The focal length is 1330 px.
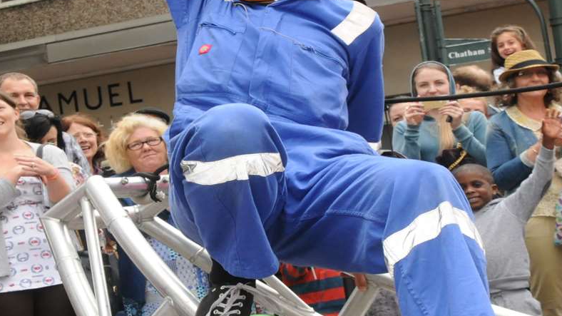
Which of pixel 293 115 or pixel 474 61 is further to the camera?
pixel 474 61

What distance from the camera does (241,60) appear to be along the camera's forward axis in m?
3.71

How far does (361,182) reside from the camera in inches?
132

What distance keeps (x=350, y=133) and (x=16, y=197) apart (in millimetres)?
3236

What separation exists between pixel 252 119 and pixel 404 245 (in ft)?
1.63

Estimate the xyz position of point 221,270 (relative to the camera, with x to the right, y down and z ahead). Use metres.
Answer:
(-0.17, 0.32, 3.80)

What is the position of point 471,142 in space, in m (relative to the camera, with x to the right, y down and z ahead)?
(1.10, -0.09, 7.85)

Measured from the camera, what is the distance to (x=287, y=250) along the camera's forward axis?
3.64m

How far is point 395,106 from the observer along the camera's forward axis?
794cm

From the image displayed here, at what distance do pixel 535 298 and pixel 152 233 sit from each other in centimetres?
371

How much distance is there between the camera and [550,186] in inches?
313

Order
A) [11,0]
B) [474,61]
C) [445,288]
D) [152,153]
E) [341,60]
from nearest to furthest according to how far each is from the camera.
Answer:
[445,288] → [341,60] → [152,153] → [474,61] → [11,0]

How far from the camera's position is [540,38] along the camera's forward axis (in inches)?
805

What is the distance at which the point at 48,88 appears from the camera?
2403 centimetres

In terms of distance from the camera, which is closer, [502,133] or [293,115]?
[293,115]

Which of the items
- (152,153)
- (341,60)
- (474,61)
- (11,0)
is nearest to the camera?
(341,60)

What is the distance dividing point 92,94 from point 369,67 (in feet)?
65.3

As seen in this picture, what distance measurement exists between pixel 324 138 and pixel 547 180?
3866 millimetres

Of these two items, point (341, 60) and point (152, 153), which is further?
point (152, 153)

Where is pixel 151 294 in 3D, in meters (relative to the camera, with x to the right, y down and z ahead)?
(-0.72, 0.76, 7.36)

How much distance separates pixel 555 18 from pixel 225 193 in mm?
9637

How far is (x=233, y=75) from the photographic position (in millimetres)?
3710

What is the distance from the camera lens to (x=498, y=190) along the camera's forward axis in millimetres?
7838
